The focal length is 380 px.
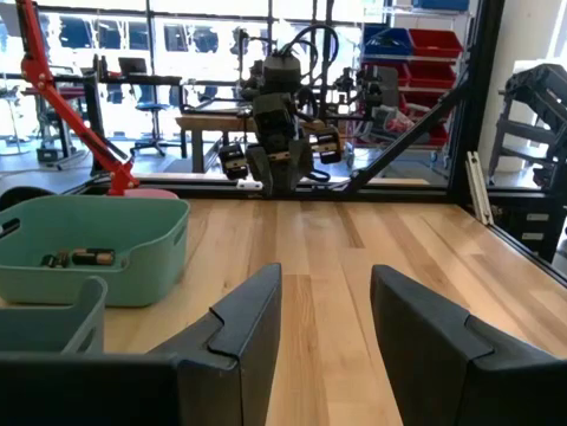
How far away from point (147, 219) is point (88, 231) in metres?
0.082

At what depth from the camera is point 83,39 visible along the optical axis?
3.241 metres

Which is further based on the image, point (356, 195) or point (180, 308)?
point (356, 195)

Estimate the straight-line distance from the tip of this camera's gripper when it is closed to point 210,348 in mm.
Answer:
54

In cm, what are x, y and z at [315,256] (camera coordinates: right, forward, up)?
(4.1, 48.0, -5.4)

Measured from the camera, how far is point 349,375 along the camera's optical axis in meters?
0.299

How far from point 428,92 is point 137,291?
3.368m

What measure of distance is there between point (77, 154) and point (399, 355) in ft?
13.734

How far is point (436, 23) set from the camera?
339.1 cm

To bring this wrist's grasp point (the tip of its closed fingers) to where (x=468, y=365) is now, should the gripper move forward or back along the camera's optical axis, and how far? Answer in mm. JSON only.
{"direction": "back", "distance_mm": 52}

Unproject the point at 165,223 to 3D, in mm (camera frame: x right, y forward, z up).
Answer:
(-150, 495, -13)

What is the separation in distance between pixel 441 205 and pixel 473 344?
0.668 m

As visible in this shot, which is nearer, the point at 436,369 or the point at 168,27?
the point at 436,369

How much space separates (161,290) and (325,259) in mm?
195

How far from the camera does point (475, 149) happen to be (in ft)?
2.345

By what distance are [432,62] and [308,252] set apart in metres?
3.377

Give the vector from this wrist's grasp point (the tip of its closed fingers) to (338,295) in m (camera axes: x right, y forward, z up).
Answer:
(0.045, 0.293, -0.066)

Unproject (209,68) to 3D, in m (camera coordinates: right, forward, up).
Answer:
(-0.625, 3.275, 1.228)

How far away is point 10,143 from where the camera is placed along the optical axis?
375.1 centimetres

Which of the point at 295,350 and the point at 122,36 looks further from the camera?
the point at 122,36

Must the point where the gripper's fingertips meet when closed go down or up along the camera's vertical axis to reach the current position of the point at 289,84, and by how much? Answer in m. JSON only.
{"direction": "up", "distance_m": 0.204}

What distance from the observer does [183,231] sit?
17.34 inches

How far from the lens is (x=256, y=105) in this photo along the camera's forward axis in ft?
1.765

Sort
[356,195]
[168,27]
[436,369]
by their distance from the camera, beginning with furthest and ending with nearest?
[168,27] → [356,195] → [436,369]

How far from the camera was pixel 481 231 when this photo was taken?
0.565 meters

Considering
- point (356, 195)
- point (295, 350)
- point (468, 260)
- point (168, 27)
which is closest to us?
point (295, 350)

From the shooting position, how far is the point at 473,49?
668 mm
